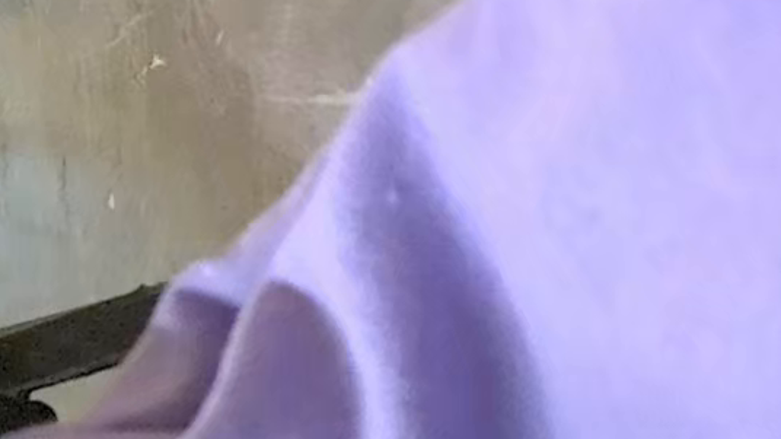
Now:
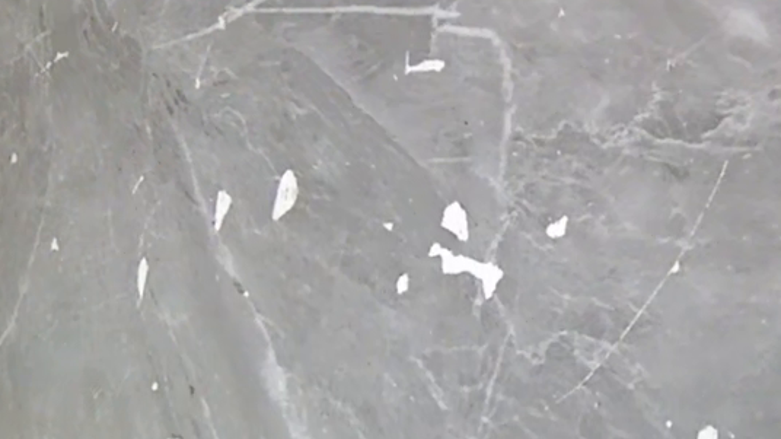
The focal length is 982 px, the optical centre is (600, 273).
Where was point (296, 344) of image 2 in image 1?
out of view
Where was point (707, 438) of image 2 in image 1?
out of view
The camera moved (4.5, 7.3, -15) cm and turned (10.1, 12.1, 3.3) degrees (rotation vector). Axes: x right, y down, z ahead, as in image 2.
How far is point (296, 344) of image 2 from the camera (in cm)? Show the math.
Same point in image 1: out of view, so can't triangulate
Depth by eye ≈ 25.5 cm
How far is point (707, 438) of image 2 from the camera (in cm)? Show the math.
Same point in image 1: out of view, so can't triangulate
Depth by eye ≈ 18.3 cm
